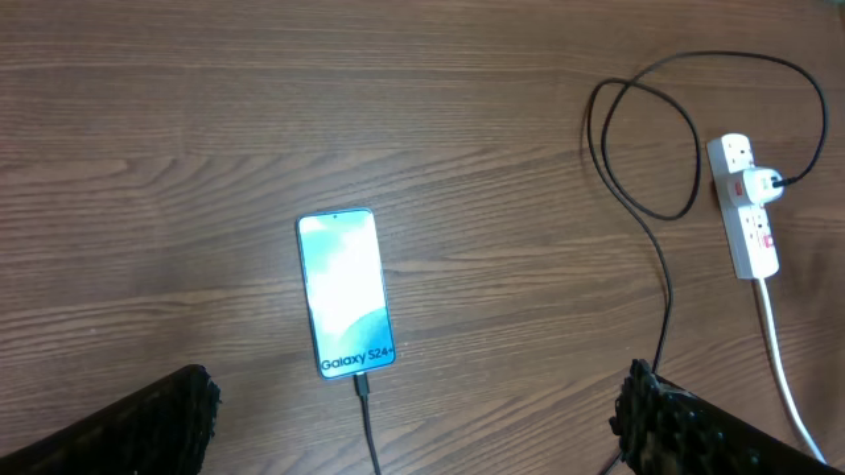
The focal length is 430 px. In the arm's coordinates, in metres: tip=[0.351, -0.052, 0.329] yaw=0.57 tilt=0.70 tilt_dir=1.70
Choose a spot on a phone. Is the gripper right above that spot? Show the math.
Phone: at (338, 239)
Spot straight below the gripper: (303, 326)
Offset right in the image ~ 0.029 m
Offset up in the image ~ 0.084 m
Image right, in the arm's axes = (cos(yaw), sin(yaw)) = (cos(0.57), sin(0.57)) = (0.842, 0.540)
Image up, in the arm's axes = (-sin(yaw), cos(yaw)) = (-0.540, 0.842)
Move = offset right * image right + offset up * image up = 0.029 * (0.842, 0.540) + 0.084 * (-0.540, 0.842) = (-0.021, 0.086) m
New position = tip + move = (0.351, -0.052) + (-0.021, 0.086) = (0.330, 0.034) m
Distance to move = sqrt((-0.021)**2 + 0.086**2) = 0.089 m
Lined up (within 0.02 m)? 0.089 >= 0.02, so no
